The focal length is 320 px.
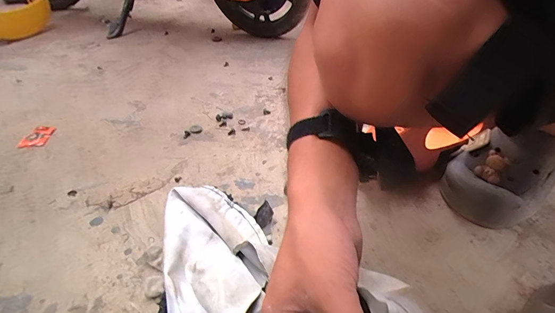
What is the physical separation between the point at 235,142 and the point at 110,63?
0.641 metres

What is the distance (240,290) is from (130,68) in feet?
2.720

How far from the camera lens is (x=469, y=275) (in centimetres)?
37.8

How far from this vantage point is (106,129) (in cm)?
65.5

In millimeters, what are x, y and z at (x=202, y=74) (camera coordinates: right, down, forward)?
(-207, -226, 890)

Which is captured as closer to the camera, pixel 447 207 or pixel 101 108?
pixel 447 207

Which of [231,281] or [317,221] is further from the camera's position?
[231,281]

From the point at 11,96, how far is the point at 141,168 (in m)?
0.512

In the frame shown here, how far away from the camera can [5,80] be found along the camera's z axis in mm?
894

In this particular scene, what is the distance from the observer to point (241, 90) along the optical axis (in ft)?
2.639

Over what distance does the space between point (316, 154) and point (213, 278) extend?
0.614ft

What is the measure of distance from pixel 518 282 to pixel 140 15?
5.595 ft

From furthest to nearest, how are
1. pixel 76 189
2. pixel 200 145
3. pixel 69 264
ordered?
pixel 200 145
pixel 76 189
pixel 69 264

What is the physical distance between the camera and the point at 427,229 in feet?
1.423

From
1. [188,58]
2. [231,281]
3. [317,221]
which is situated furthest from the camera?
[188,58]

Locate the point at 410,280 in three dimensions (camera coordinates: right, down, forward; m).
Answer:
(0.154, 0.144, 0.373)

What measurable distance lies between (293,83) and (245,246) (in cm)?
19.4

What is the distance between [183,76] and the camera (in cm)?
89.0

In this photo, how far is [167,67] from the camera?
946 millimetres

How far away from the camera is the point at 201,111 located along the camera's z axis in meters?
0.724

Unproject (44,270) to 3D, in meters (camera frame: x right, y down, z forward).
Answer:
(-0.285, 0.139, 0.393)

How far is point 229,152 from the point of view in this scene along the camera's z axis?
59.2 centimetres

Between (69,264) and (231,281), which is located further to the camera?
(69,264)
